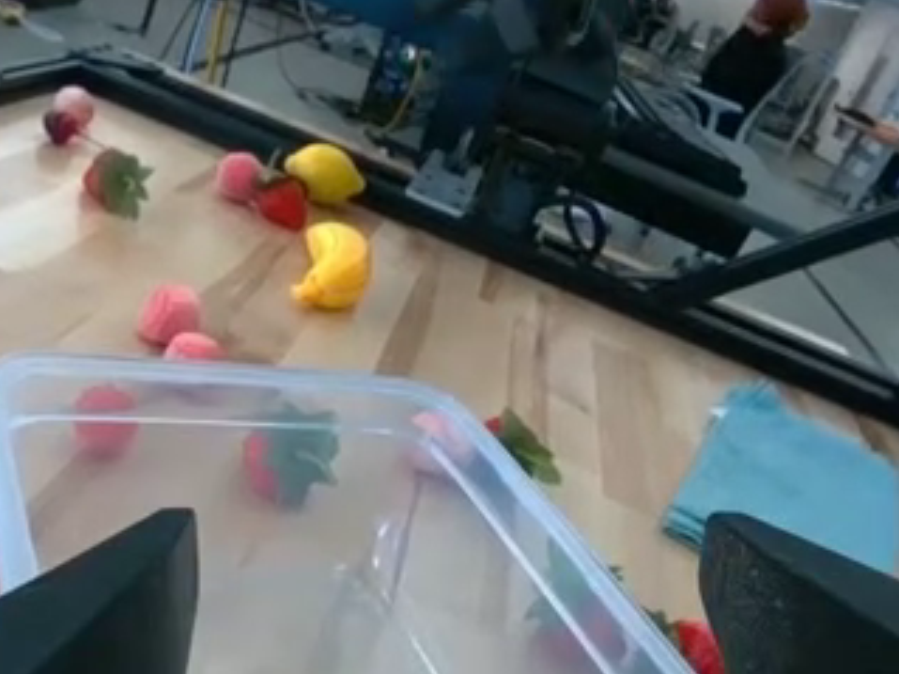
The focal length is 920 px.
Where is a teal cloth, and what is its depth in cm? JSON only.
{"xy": [779, 469], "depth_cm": 52.8}
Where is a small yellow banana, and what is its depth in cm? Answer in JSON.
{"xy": [336, 283], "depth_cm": 54.5}
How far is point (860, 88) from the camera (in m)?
3.708
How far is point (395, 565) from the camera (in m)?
0.348
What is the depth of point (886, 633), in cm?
7.5
